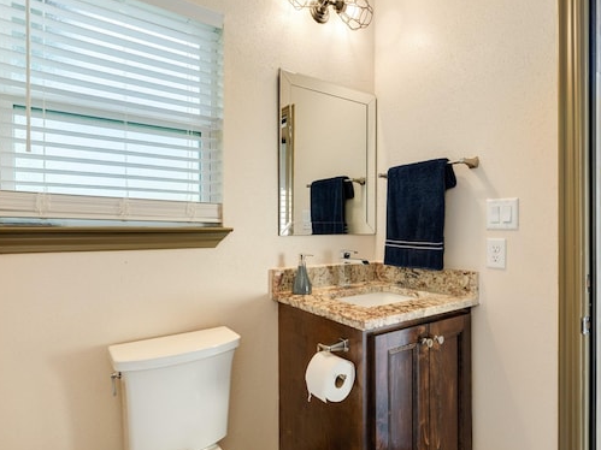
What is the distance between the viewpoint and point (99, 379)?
4.18ft

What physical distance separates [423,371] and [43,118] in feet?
5.37

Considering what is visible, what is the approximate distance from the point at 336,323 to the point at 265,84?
3.66 ft

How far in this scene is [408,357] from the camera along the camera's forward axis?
1265 mm

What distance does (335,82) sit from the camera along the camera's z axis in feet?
6.01

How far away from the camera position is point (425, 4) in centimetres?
169

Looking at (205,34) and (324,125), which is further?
(324,125)

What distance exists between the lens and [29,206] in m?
1.16

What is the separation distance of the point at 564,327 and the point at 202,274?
138 cm

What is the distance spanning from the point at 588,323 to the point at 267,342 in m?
1.26

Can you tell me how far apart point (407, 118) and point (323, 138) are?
452mm

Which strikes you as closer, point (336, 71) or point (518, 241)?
point (518, 241)

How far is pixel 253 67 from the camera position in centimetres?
158

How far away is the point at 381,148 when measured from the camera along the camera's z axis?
1.93 meters

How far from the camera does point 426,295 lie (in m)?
1.59

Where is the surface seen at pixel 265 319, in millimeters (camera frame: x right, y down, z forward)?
(-160, 441, 1616)

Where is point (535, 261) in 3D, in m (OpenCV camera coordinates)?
(0.90, 0.14, 1.28)

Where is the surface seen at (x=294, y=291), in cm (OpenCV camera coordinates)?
(-2, 31, 160)

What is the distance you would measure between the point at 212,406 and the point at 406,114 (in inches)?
63.3

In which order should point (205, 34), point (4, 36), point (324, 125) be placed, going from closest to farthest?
point (4, 36)
point (205, 34)
point (324, 125)

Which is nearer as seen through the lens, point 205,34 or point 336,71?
point 205,34

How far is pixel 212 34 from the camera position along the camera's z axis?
59.1 inches

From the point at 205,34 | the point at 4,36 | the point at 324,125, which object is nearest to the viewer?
the point at 4,36
